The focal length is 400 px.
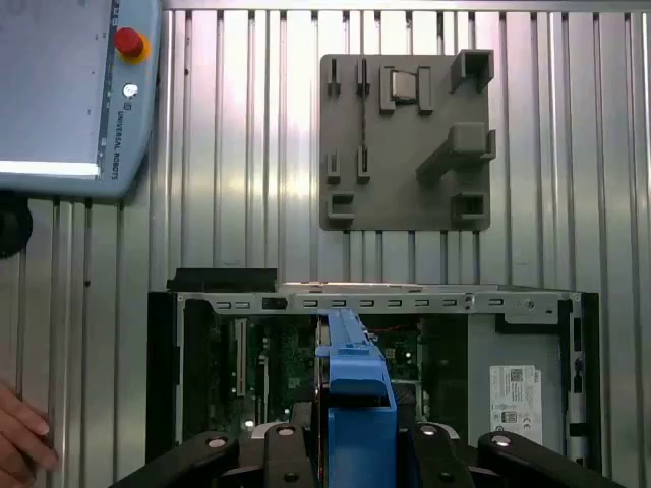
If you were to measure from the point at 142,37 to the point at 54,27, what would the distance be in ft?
0.35

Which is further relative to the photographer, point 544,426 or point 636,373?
point 636,373

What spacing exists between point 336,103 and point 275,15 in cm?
14.1

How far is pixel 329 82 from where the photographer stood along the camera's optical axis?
1.592 ft

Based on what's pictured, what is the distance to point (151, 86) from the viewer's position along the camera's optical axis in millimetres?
462

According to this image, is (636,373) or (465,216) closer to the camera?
(465,216)

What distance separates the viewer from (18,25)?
469 millimetres

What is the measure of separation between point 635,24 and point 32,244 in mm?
808

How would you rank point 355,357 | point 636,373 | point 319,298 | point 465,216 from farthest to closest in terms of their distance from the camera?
1. point 636,373
2. point 465,216
3. point 319,298
4. point 355,357

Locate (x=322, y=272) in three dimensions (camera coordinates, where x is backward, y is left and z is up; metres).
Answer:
(-0.492, 0.001, -0.028)

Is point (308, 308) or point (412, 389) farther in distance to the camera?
point (412, 389)

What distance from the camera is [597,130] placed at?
1.657 ft

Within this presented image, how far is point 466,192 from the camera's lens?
0.45m

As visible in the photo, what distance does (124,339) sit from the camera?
49.0cm

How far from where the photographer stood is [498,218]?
0.50 metres

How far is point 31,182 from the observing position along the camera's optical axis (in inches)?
18.19

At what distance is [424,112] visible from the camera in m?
0.49

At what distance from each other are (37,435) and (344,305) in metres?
0.44

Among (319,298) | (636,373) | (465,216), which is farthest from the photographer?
(636,373)

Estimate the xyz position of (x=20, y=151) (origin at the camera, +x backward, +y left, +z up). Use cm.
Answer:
(-46.8, 35.6, 11.5)

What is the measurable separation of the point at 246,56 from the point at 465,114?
28.2cm

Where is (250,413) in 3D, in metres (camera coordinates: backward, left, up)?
(-0.469, 0.085, -0.191)

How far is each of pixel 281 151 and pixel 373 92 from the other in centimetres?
13.5
